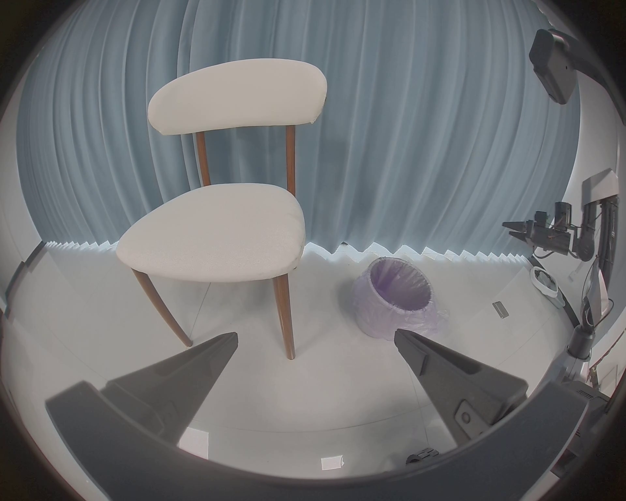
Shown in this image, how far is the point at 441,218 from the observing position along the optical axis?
0.823m

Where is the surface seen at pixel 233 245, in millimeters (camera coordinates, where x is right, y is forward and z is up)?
(-125, 252, 9)

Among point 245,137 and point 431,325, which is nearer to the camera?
point 431,325

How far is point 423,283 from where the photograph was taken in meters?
0.497

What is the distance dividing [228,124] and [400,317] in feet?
2.352

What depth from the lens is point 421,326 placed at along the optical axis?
415 mm

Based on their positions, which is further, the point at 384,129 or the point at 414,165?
the point at 414,165

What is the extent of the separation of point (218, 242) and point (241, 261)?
6.5 centimetres

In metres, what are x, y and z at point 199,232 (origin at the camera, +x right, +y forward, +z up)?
(-0.203, 0.268, 0.034)

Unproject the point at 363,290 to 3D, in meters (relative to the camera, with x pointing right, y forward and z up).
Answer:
(0.156, 0.501, -0.121)

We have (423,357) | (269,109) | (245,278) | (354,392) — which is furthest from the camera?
(354,392)

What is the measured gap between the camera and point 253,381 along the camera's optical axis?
428 millimetres

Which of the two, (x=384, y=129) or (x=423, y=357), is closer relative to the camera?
(x=423, y=357)

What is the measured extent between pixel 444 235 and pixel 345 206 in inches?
27.39

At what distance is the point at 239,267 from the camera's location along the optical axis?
0.224 meters

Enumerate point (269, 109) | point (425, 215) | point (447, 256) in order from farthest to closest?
point (447, 256) → point (425, 215) → point (269, 109)

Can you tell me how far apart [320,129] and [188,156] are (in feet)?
1.664

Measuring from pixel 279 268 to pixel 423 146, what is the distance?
0.785 meters

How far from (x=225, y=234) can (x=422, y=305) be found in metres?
0.550

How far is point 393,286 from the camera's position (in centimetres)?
59.3

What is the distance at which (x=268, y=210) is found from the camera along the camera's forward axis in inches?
13.26

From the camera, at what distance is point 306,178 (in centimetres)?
66.2

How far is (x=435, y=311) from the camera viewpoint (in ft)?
1.385
